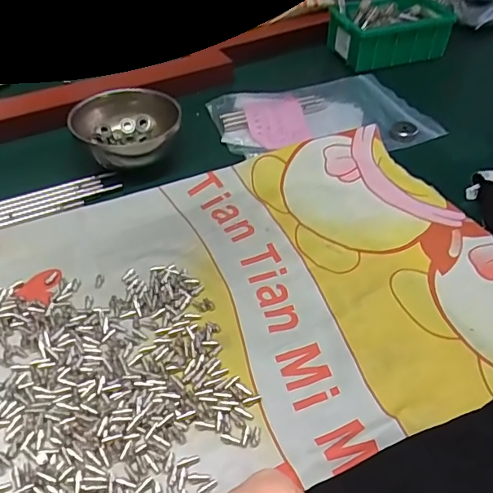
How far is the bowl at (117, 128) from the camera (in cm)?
49.1
